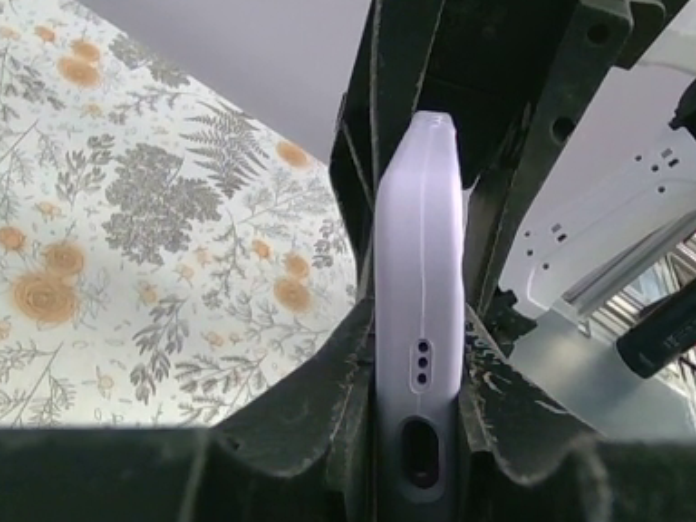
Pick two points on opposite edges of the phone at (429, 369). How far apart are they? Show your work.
Real size ~ 1.2 cm
Opposite edges: (376, 370), (461, 369)
Size in the image = sqrt((461 - 376)**2 + (370 - 369)**2) = 85 px
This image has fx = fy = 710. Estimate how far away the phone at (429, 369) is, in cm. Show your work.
Depth = focal length * real size / size in the image = 710 * 1.2 / 85 = 10.0 cm
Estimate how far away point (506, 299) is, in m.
0.596
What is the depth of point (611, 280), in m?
0.969
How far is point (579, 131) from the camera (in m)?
0.865
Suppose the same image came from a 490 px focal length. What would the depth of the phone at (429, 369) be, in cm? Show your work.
Depth = focal length * real size / size in the image = 490 * 1.2 / 85 = 6.9 cm
